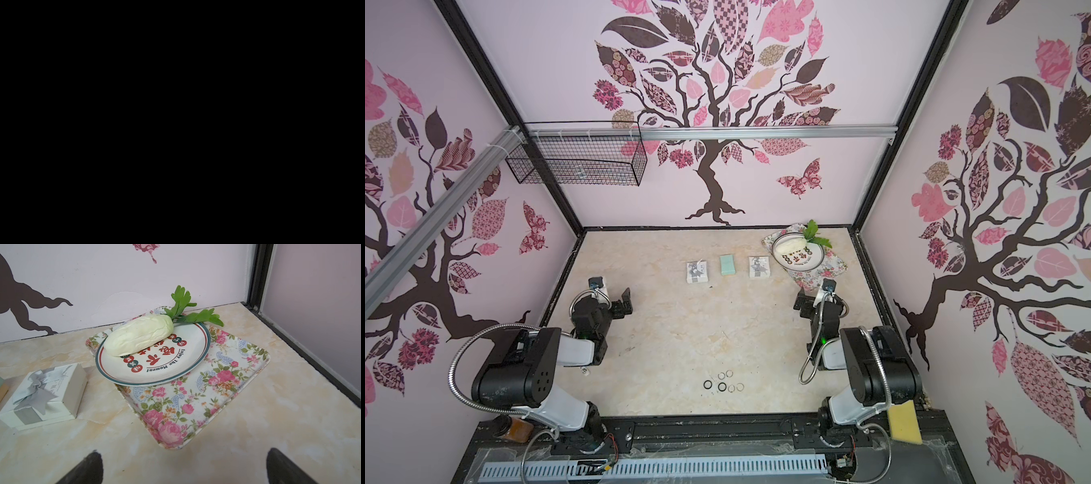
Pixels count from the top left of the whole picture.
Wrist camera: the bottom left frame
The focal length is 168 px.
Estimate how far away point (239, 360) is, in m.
0.289
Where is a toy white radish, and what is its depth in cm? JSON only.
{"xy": [137, 337], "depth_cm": 29.5}
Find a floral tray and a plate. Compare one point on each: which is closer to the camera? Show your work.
Floral tray: pixel (236, 387), depth ~ 24.9 cm
Plate: pixel (185, 356), depth ~ 29.7 cm
Depths: 24.9 < 29.7
Closer to the camera: floral tray
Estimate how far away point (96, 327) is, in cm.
43.8
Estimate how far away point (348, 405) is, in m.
0.217
